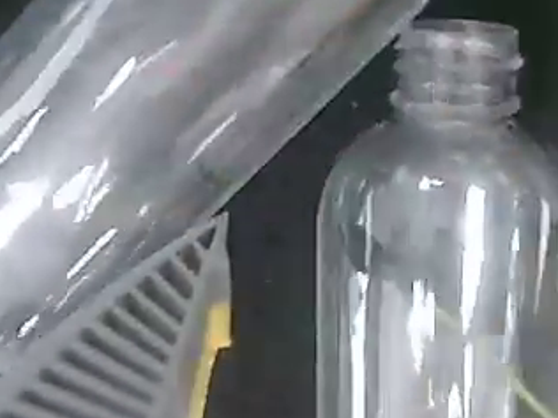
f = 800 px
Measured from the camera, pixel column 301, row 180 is 18.4 centimeters away.
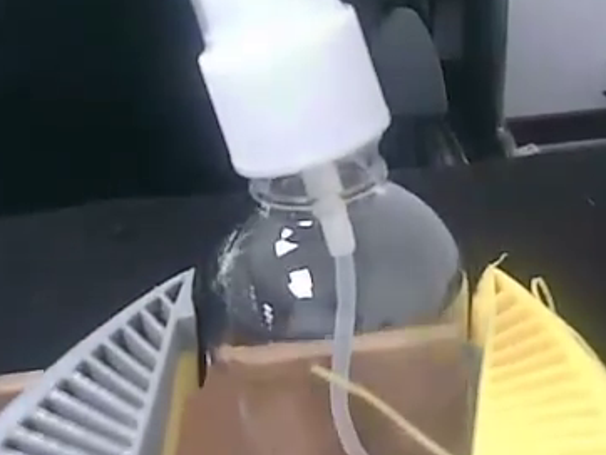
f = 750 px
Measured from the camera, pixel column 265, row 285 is 11.4 centimeters away.
